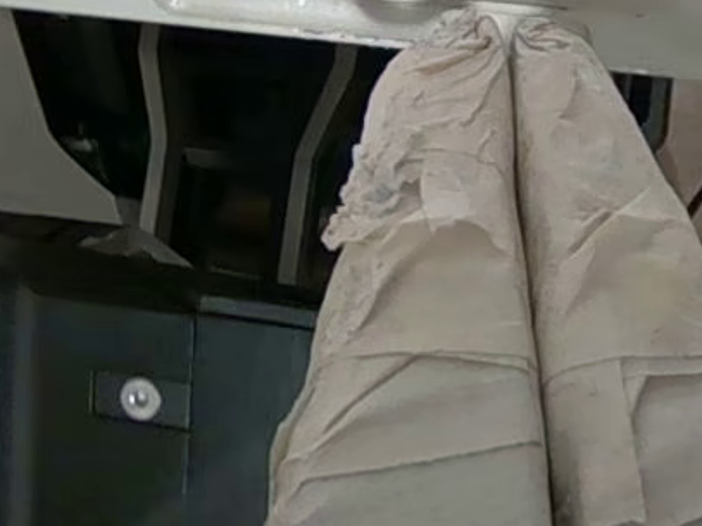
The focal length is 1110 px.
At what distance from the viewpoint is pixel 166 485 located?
348 mm

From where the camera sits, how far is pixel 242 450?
0.338 m

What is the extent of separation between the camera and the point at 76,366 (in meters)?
0.348

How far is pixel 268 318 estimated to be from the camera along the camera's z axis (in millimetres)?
328

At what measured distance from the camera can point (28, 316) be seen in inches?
13.76
